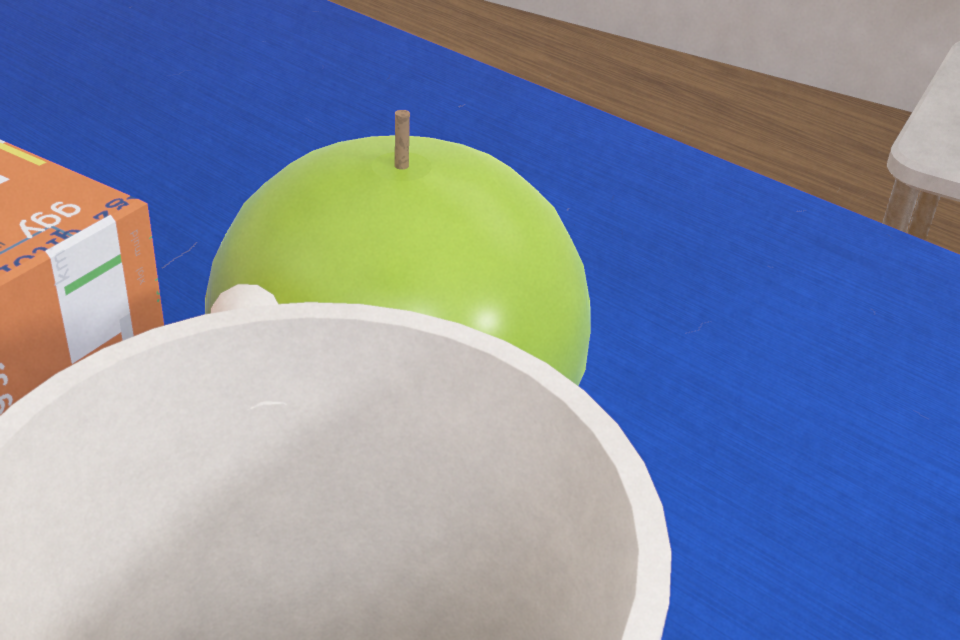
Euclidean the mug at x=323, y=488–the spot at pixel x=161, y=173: 7.9 in
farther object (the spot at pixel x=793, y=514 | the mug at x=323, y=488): the spot at pixel x=793, y=514
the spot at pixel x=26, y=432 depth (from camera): 4.7 in
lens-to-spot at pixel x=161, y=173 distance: 12.9 in
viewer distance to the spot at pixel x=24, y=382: 6.2 in
